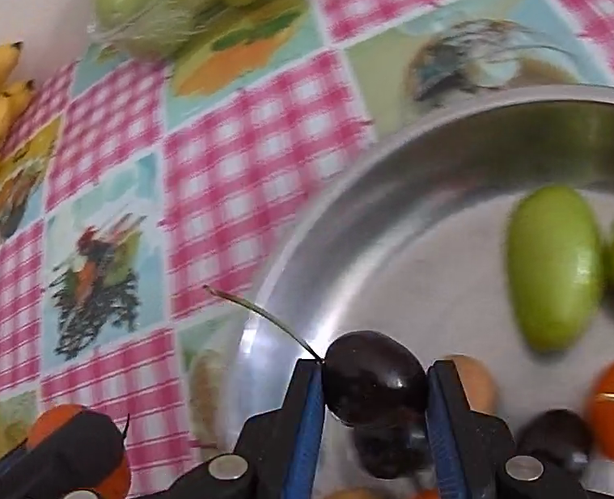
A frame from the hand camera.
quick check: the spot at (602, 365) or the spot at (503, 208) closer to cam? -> the spot at (602, 365)
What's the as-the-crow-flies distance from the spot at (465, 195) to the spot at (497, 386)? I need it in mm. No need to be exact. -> 78 mm
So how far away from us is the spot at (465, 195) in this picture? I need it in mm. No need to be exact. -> 195 mm
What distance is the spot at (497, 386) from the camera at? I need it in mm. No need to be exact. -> 168 mm
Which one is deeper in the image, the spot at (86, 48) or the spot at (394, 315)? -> the spot at (86, 48)
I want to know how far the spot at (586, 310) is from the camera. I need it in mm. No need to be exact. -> 140 mm
